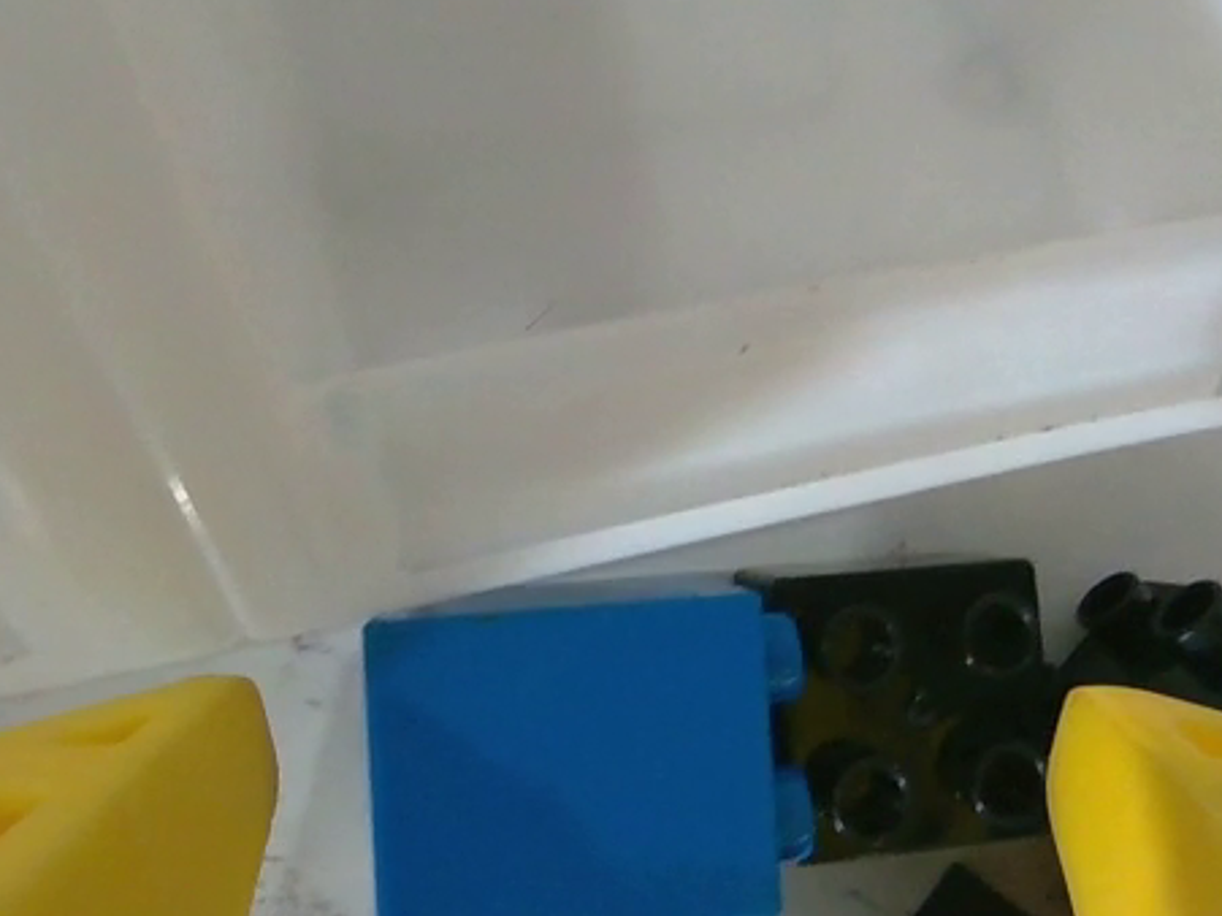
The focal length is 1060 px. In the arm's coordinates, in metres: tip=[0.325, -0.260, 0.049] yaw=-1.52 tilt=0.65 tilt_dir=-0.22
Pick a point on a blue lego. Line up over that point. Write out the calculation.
Blue lego: at (581, 789)
Where the gripper would land: (648, 723)
Error right in the image: about -0.006 m
Error up in the image: about -0.007 m
Image right, in the arm's axes = (cos(yaw), sin(yaw)) = (cos(-1.52), sin(-1.52)) = (0.051, -0.999)
Image up, in the arm's axes = (-sin(yaw), cos(yaw)) = (0.999, 0.051)
Move = error right * image right + error up * image up = -0.006 * (0.051, -0.999) + (-0.007) * (0.999, 0.051) = (-0.007, 0.006) m
New position = tip + move = (0.325, -0.260) + (-0.007, 0.006) = (0.318, -0.254) m
Distance to move = sqrt((-0.007)^2 + 0.006^2) = 0.009 m
Lined up before the move (within 0.02 m)? 0.009 < 0.02, so yes
